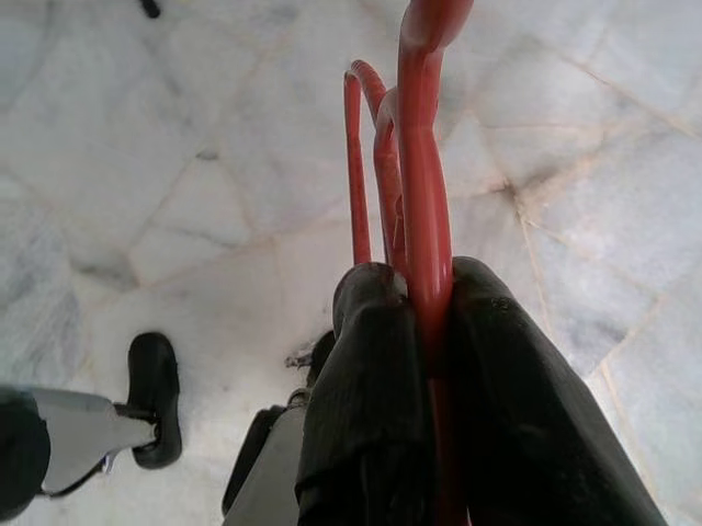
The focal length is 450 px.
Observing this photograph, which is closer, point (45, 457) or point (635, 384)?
point (45, 457)

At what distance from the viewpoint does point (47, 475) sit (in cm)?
37.7

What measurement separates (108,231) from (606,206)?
750 millimetres

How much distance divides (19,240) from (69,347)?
0.621 ft

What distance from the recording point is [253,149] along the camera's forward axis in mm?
678

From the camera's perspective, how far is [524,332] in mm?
64

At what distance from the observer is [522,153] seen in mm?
656

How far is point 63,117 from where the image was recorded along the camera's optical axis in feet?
2.31

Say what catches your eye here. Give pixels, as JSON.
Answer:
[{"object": "red plastic hanger", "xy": [421, 185]}]

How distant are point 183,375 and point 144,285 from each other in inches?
5.86

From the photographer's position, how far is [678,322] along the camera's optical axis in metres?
0.63

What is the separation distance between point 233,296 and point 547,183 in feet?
1.62

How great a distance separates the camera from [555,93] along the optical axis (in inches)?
26.03

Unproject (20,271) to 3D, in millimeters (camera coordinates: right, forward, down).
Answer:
(-522, 686, 26)

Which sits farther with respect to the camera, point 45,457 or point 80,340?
point 80,340

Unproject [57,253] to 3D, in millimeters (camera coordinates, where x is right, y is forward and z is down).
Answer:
(-462, 684, -2)

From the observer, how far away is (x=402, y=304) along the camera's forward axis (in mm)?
72
